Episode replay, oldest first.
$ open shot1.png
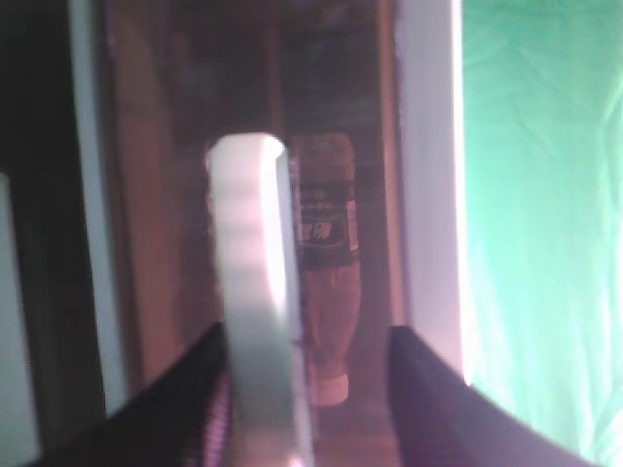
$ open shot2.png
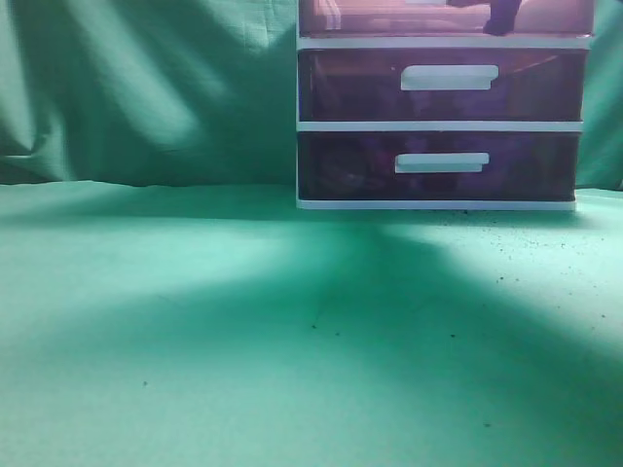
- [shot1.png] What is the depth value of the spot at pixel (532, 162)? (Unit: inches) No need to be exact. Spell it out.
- thirteen inches
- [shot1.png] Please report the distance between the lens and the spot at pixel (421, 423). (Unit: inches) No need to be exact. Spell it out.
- four inches
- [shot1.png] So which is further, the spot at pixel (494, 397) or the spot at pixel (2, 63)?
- the spot at pixel (494, 397)
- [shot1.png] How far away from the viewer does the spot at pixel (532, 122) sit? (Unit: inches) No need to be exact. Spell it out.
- thirteen inches
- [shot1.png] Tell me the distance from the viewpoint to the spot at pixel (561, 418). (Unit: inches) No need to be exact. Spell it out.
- fourteen inches
